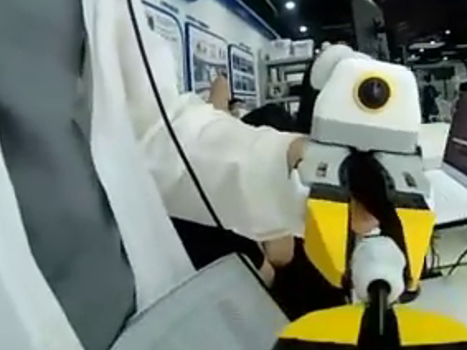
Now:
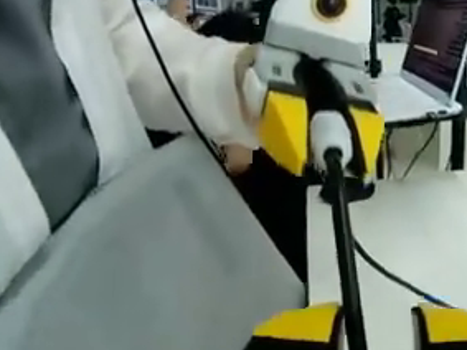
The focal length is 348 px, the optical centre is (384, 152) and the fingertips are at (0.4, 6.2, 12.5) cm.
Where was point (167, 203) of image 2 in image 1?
[209, 328]
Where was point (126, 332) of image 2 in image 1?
out of view
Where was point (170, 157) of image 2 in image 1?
[211, 281]
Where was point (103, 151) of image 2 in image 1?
[140, 281]
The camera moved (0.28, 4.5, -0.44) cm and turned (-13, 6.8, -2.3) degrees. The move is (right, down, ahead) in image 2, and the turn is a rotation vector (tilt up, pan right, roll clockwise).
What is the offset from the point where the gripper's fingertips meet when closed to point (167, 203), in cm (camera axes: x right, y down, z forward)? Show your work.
Same point in image 1: (209, 328)
Lens distortion: too large to triangulate
Depth by eye ~ 25.7 cm
Right of the camera ~ -18.8 cm
Down from the camera ~ 4.5 cm
Offset = (right, down, depth) - fingertips = (-18.8, 4.5, 25.7) - (0.4, 6.2, 12.5) = (-19.2, -1.7, 13.2) cm
Between the fingers? no
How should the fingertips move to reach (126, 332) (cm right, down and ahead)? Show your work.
Same point in image 1: out of view, so can't triangulate
Depth by eye ~ 16.0 cm
Right of the camera ~ -17.2 cm
Down from the camera ~ 12.0 cm
Offset = (right, down, depth) - fingertips = (-17.2, 12.0, 16.0) - (0.4, 6.2, 12.5) = (-17.6, 5.8, 3.5) cm
Between the fingers? no
